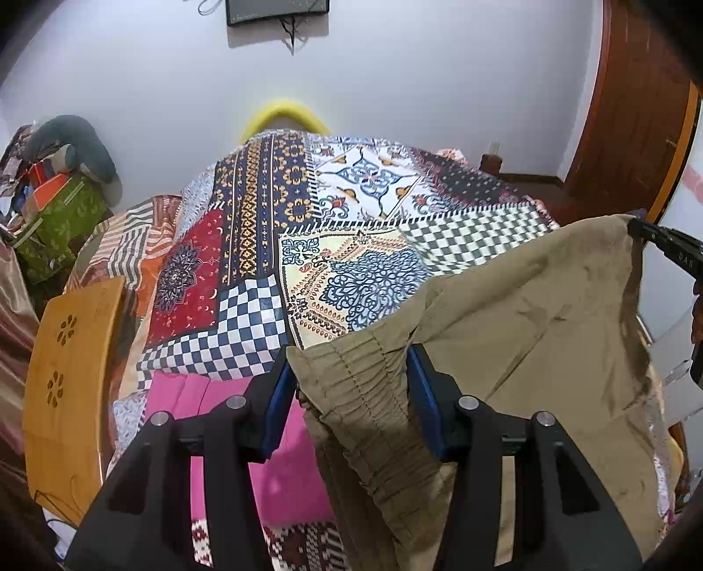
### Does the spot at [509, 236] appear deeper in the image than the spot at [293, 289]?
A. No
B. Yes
B.

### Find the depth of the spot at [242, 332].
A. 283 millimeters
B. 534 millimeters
A.

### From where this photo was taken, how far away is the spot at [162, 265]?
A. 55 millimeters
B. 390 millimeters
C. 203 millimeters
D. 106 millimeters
B.

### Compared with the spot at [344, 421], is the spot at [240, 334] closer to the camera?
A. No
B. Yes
A.

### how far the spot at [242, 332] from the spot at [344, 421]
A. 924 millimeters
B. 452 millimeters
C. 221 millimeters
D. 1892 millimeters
C.

